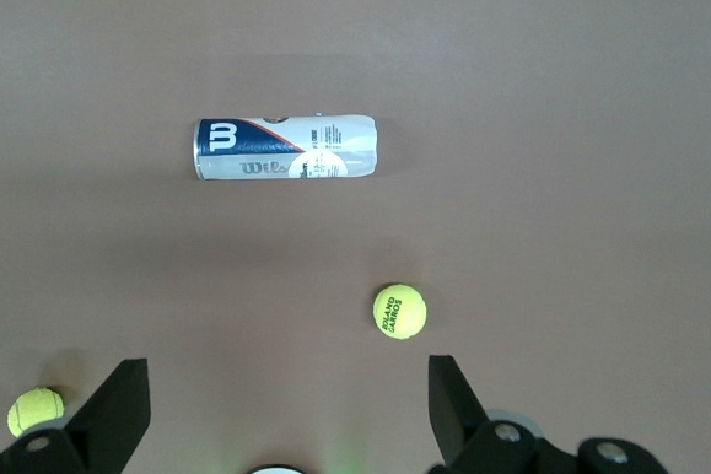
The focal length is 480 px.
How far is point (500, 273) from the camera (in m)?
0.643
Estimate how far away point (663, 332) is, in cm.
65.8
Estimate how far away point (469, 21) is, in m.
0.583
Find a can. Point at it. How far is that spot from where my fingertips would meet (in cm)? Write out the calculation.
Where the fingertips would meet: pixel (289, 364), depth: about 16.4 cm
Can: pixel (316, 146), depth: about 54.4 cm
Forward = object depth - fingertip depth = 54.4 - 16.4 = 38.0 cm
Right of the fingertips: about 0.5 cm
Down from the fingertips: about -11.0 cm
Distance = sqrt(forward^2 + right^2 + down^2) = sqrt(38.0^2 + 0.5^2 + (-11.0)^2) = 39.6 cm
